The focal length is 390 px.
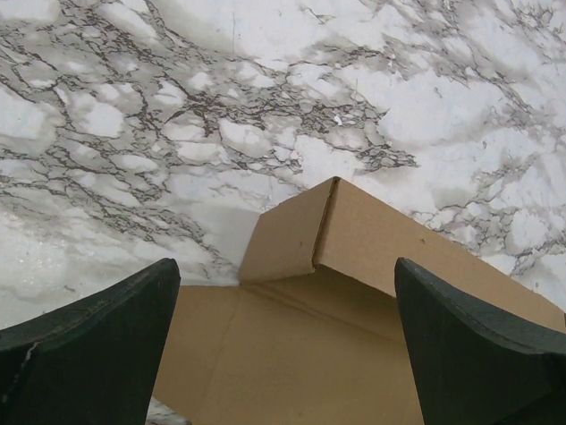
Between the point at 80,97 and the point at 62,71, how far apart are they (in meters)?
0.02

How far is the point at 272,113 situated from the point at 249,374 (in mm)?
184

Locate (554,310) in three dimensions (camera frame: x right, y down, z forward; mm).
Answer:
(193, 69, 261)

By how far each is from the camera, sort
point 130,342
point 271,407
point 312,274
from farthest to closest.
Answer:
1. point 271,407
2. point 312,274
3. point 130,342

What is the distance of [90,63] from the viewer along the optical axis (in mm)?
239

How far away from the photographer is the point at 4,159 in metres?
0.21

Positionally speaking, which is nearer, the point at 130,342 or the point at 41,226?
the point at 130,342

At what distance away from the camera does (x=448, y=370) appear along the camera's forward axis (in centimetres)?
9.4

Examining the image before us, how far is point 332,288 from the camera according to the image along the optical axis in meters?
0.23

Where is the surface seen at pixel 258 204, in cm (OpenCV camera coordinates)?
(-1.7, -0.6, 27.6)

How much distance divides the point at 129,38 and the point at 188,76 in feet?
0.13

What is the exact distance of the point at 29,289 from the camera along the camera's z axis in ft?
0.70

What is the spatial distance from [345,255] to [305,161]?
0.12m

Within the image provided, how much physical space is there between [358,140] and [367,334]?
0.516ft

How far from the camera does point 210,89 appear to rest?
0.886 ft

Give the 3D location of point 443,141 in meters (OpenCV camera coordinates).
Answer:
(0.155, -0.068, 0.367)

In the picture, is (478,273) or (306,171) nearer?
(478,273)

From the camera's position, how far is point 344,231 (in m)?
0.19

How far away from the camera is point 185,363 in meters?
0.24

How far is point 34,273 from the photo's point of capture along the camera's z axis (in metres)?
0.21

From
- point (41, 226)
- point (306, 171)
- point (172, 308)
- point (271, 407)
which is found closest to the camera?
point (172, 308)

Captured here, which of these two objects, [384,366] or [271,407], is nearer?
[271,407]

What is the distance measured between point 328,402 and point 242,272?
0.389 feet
